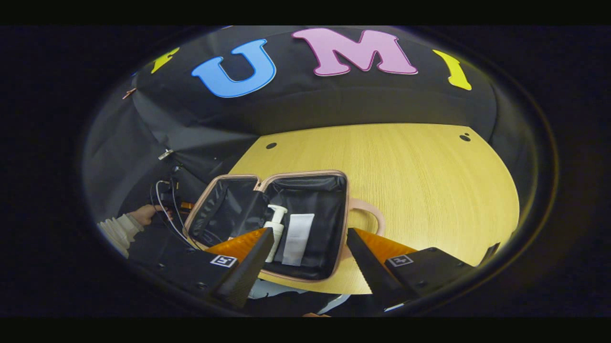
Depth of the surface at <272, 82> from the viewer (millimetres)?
425 millimetres.
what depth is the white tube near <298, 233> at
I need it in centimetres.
31.1 centimetres.
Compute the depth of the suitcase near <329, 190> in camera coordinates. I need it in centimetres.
37.0 centimetres.
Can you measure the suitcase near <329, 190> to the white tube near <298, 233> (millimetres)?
145 millimetres.
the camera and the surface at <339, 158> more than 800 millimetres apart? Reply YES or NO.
NO.
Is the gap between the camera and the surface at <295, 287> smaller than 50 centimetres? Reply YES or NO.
YES.
